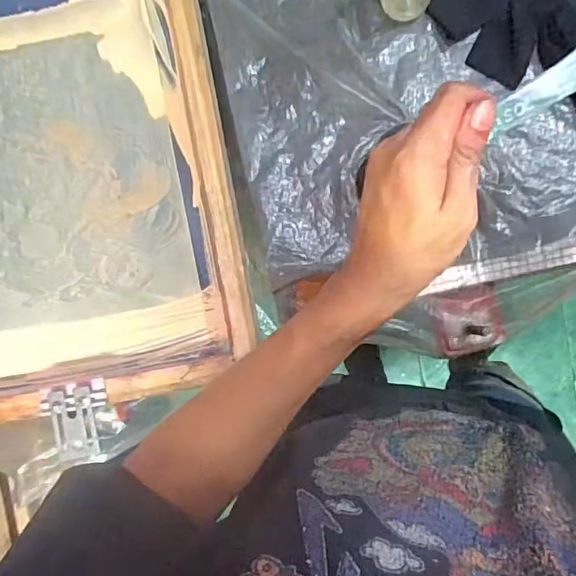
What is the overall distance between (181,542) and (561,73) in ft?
1.248

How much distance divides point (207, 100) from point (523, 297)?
0.452 meters

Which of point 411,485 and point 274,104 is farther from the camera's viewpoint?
point 274,104

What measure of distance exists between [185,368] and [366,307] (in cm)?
34.0

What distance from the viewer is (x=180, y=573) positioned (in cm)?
34.7

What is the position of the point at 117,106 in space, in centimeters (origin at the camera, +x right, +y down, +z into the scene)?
(-21.3, -22.6, 67.1)

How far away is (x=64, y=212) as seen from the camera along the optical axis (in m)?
0.670

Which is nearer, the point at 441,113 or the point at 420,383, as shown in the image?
the point at 441,113

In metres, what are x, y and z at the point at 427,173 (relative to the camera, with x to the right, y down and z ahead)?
(0.078, -0.062, 0.285)

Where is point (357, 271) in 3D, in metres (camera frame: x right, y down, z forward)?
(0.044, -0.010, 0.321)

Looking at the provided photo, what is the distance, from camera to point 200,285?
2.125ft

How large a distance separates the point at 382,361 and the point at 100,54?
1063mm

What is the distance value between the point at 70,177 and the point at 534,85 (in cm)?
56.2

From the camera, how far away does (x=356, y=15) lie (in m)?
0.640

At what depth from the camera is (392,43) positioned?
2.089ft

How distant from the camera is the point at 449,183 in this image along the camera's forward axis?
0.954ft

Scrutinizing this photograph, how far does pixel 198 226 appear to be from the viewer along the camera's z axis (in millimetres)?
651

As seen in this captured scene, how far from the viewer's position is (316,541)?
0.774ft

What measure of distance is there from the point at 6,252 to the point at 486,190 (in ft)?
1.985

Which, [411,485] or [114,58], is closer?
[411,485]

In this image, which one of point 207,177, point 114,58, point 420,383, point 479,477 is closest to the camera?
point 479,477

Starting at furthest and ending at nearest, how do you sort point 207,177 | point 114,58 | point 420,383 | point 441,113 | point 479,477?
point 420,383
point 114,58
point 207,177
point 479,477
point 441,113

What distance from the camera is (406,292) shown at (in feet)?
1.033
